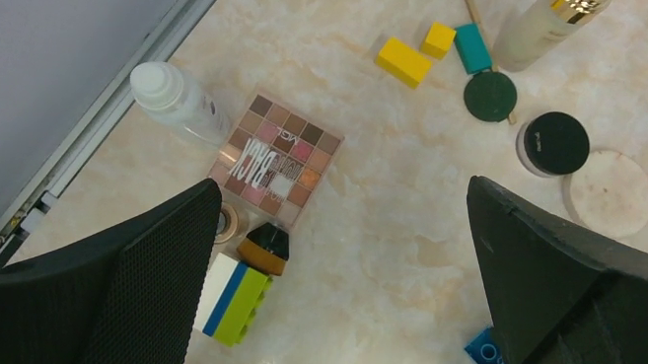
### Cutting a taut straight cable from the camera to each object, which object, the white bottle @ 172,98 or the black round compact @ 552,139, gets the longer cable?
the black round compact

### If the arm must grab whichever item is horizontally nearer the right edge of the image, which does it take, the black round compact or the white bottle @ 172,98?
the black round compact

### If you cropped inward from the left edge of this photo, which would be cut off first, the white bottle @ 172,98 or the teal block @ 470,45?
the white bottle

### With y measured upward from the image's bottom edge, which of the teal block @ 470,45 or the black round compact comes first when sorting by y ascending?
the black round compact

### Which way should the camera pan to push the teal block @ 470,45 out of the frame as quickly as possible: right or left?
left

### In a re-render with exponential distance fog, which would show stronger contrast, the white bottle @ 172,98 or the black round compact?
the white bottle

